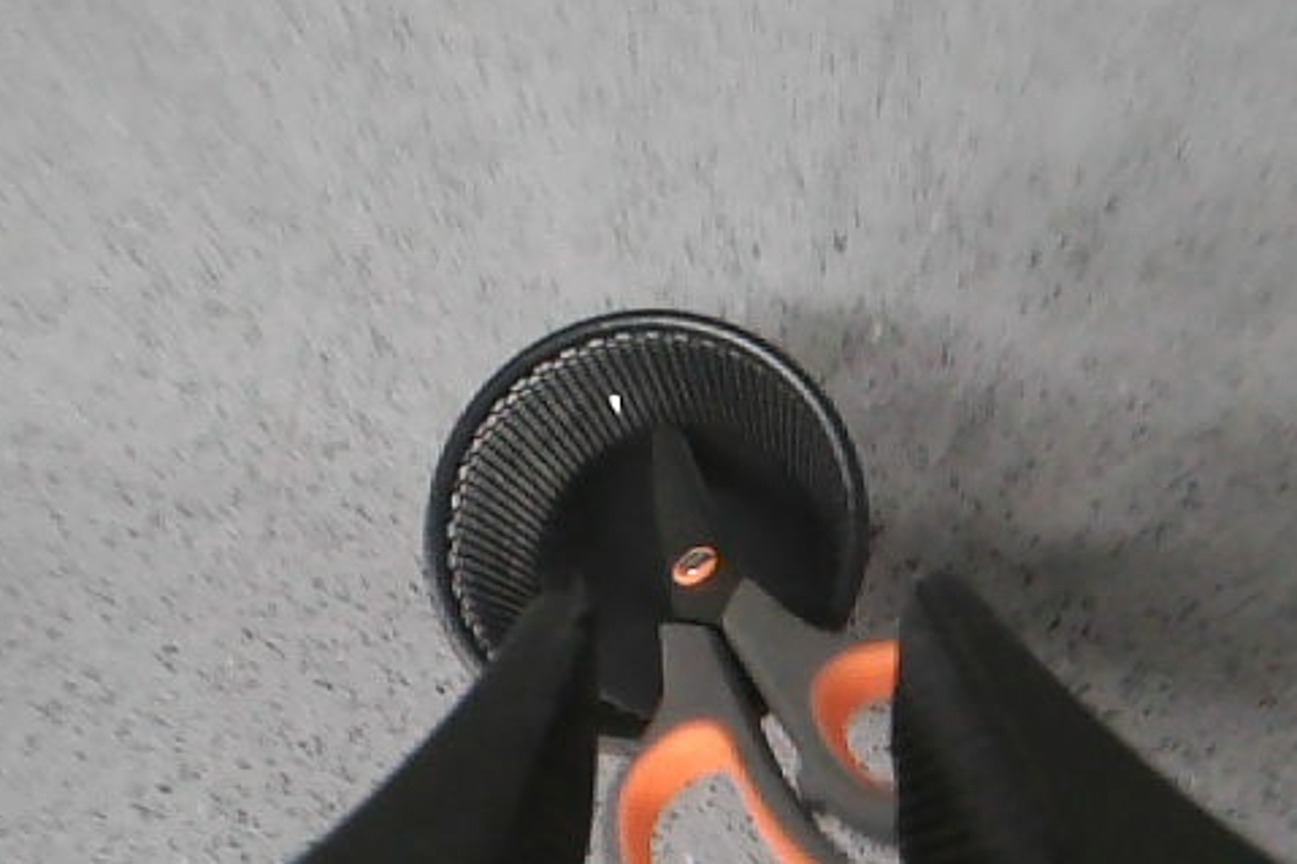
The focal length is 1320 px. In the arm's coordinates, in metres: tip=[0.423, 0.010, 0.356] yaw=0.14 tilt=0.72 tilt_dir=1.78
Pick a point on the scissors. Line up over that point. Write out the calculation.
Scissors: pixel (729, 635)
Where the gripper would land: (798, 750)
Error right in the image ≈ -0.013 m
Error up in the image ≈ 0.022 m
Image right, in the arm's axes = (cos(yaw), sin(yaw)) = (cos(0.14), sin(0.14)) = (0.990, 0.140)
Image up, in the arm's axes = (-sin(yaw), cos(yaw)) = (-0.140, 0.990)
Move = error right · image right + error up · image up = -0.013 · (0.990, 0.140) + 0.022 · (-0.140, 0.990) = (-0.016, 0.020) m
New position = tip + move = (0.423, 0.010) + (-0.016, 0.020) = (0.407, 0.030) m
Length of the move = √((-0.016)² + 0.020²) = 0.026 m
Lined up already (within 0.02 m)? 0.026 ≥ 0.02, so no
